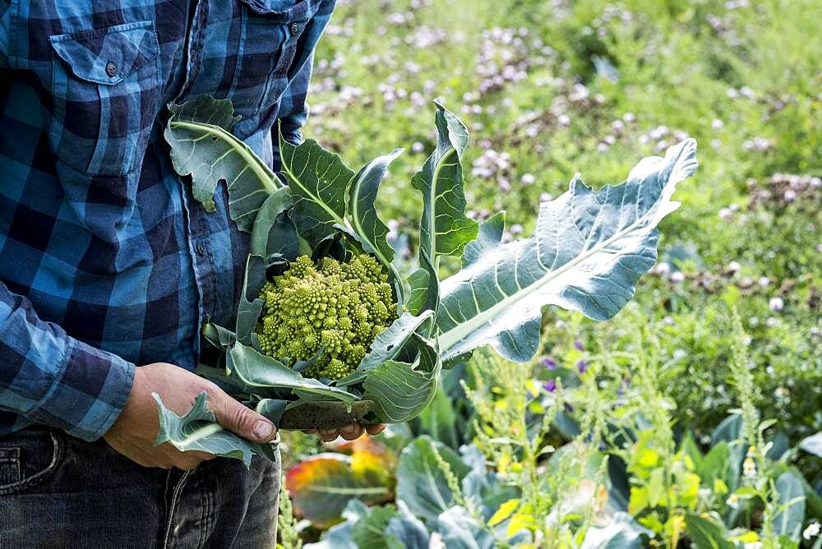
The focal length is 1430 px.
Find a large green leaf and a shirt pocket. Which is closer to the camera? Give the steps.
Large green leaf: at (565, 260), depth ≈ 149.0 cm
Shirt pocket: at (104, 96), depth ≈ 127.0 cm
Depths: 127.0 < 149.0
Answer: shirt pocket
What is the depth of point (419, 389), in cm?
134.2
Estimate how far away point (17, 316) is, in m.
1.267
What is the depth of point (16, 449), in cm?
133.9
